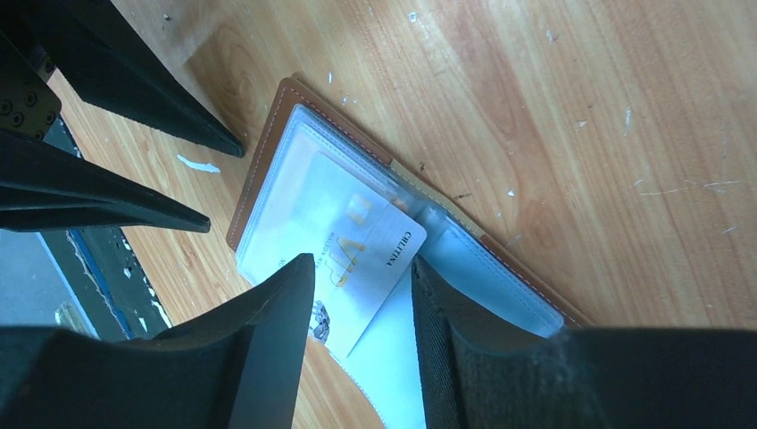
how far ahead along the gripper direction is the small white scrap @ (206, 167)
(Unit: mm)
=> Still 69 mm.
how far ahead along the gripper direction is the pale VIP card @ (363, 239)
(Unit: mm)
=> Still 9 mm.
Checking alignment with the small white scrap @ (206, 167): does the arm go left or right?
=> Easy: left.
